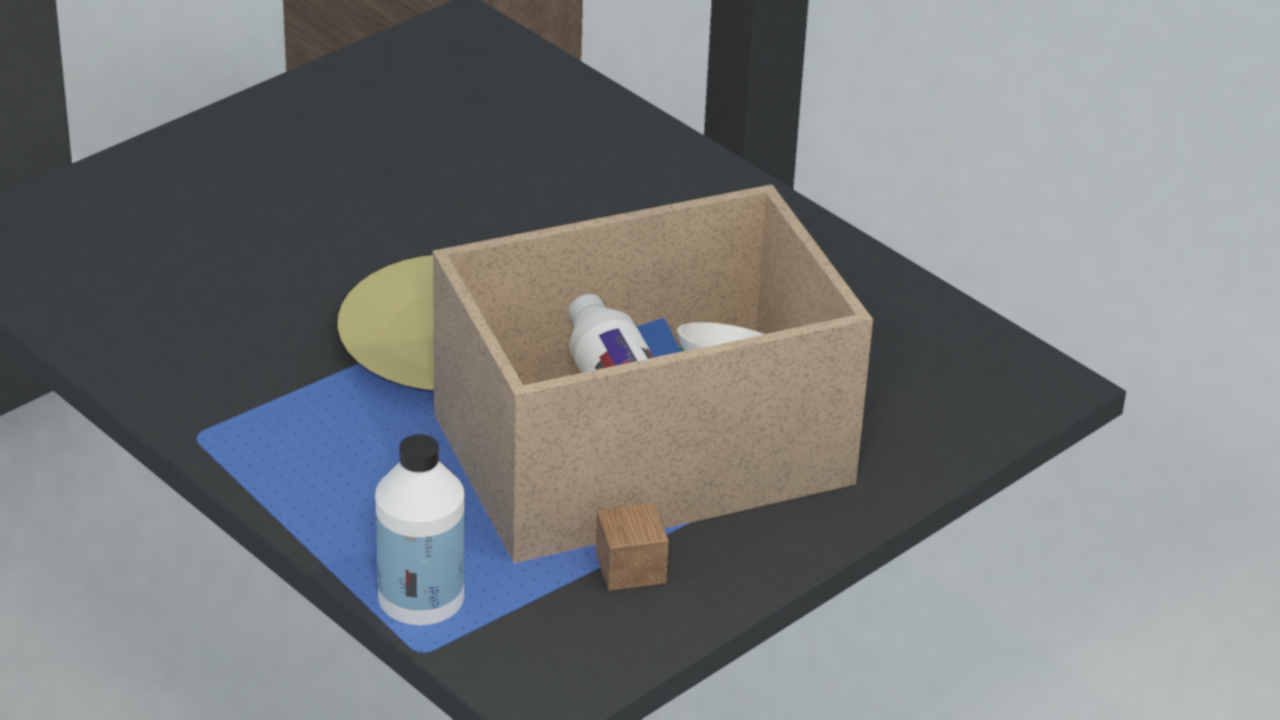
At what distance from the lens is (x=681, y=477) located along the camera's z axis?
7.760 feet

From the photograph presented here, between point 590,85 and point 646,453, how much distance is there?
68.1 centimetres

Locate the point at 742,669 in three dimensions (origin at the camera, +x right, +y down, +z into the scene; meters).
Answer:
(0.122, 0.368, 3.514)

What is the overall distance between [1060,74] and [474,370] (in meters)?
2.433

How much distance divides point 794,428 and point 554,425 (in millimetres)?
215

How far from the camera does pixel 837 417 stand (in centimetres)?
239.1

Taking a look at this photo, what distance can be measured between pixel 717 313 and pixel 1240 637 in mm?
1299

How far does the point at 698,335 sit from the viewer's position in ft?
8.091

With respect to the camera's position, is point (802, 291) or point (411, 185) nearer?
point (802, 291)

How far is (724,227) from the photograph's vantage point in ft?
8.146

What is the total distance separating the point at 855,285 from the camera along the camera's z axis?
2668 mm

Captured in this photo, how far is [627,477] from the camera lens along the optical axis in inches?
92.25

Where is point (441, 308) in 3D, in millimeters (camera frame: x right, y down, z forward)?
(-161, -42, 2405)

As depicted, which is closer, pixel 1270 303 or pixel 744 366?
pixel 744 366

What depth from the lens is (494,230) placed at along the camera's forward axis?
2.717 m

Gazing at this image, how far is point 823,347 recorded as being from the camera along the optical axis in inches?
92.11

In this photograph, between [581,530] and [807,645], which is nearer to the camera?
[581,530]
